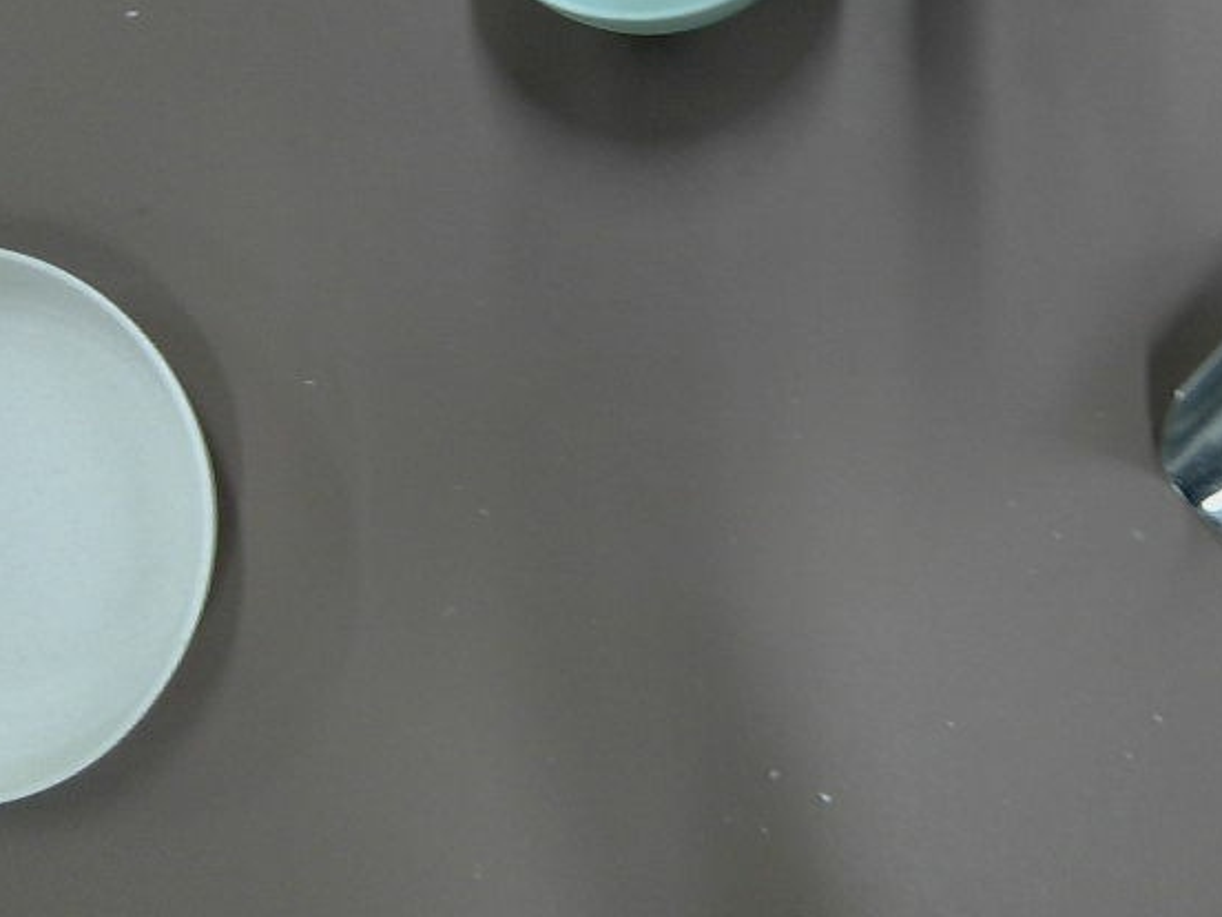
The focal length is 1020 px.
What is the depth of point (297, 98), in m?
0.383
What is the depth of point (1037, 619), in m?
0.357
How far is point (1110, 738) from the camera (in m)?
0.354
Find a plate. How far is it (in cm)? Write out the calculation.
Position in the image: (83, 519)
Opposite edges: (105, 297), (105, 754)
Apparent size = 754 - 297 = 457 px
True size ≈ 16.2 cm
Distance from the camera = focal length * true size / apparent size = 1020 * 16.2 / 457 = 36.2 cm
